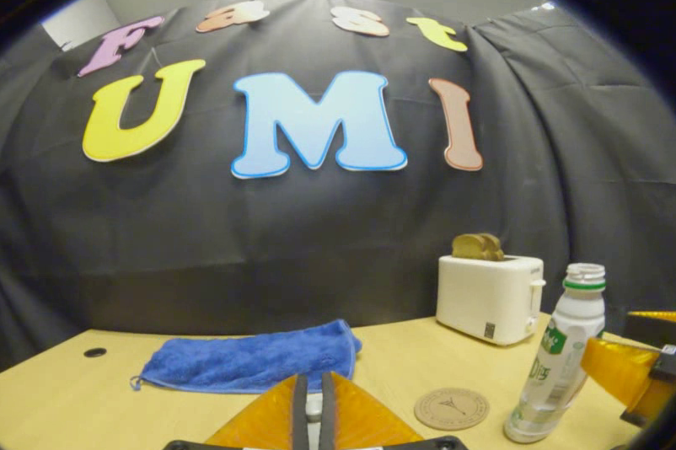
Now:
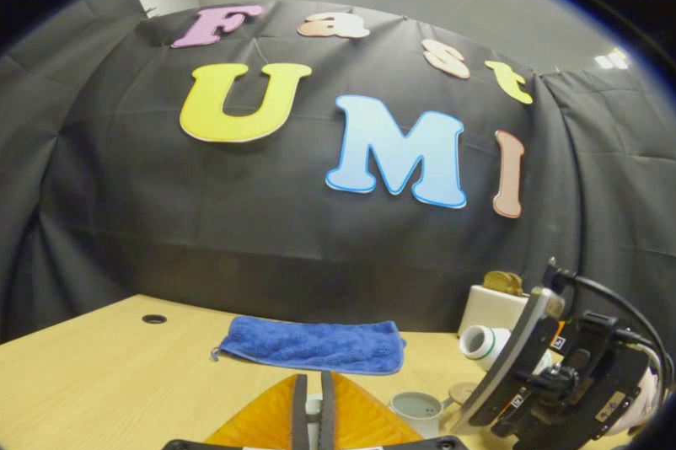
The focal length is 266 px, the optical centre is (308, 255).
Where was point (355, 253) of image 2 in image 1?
[282, 246]
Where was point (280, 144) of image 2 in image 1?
[181, 146]
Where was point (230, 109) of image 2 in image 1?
[127, 122]
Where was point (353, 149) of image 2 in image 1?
[258, 130]
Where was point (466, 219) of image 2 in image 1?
[414, 180]
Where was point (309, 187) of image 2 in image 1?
[217, 183]
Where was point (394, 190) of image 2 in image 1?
[314, 163]
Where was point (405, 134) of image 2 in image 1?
[316, 101]
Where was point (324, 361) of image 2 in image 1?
[251, 382]
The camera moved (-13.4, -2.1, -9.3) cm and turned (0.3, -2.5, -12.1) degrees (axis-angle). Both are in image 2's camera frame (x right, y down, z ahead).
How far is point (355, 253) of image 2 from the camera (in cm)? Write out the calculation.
In image 1: (282, 246)
Lens distortion: small
With the camera's turn undone = (282, 246) rotated by (-0.3, 2.5, 12.1) degrees = (296, 243)
Parallax in x = 296 - 355 = -59 px
Pixels from centre = 296 - 308 = -12 px
Depth = (focal length * move right - pixels from centre * move ahead) / parallax = (266 * (-13.4) - (-12) * (-9.3)) / (-59) = (-3564.4 - 111.6) / (-59) = -3676 / (-59) = 62.3 cm
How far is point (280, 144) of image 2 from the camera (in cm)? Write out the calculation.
In image 1: (181, 146)
Lens distortion: too large to triangulate
Estimated depth: about 62.4 cm
